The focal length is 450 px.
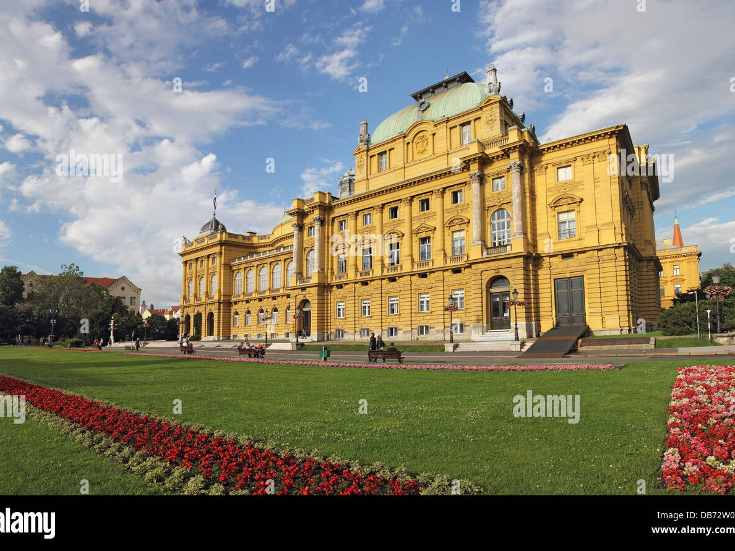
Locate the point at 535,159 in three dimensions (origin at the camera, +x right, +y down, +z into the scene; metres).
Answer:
(15.05, -10.37, 40.50)

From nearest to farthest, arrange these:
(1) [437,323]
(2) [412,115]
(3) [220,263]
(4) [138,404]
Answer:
(4) [138,404] < (1) [437,323] < (2) [412,115] < (3) [220,263]

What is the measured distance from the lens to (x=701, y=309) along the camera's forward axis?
27957 mm

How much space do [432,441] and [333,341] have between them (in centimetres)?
4337

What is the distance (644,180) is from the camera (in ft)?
158

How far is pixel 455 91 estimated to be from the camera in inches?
1942

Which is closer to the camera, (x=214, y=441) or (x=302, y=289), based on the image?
(x=214, y=441)

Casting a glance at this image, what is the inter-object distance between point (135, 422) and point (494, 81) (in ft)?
149

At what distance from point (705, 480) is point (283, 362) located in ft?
82.9

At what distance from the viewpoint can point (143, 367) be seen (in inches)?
986

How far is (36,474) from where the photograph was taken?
6561 millimetres

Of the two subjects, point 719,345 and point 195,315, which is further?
point 195,315

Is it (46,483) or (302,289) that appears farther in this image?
(302,289)

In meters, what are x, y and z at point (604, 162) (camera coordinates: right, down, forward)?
(19.31, -9.19, 36.95)

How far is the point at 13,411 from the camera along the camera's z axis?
11393 mm

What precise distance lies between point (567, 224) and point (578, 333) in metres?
10.4

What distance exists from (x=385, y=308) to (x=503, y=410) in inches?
1528

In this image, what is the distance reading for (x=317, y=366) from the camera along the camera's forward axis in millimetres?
25617

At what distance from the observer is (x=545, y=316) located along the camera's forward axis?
38349mm

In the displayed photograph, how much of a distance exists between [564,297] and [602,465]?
112 ft

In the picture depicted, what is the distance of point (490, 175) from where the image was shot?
42.0 m

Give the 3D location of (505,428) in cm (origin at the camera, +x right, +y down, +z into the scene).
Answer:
(258, 287, 844)

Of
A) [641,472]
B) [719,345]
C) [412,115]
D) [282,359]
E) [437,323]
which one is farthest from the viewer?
[412,115]
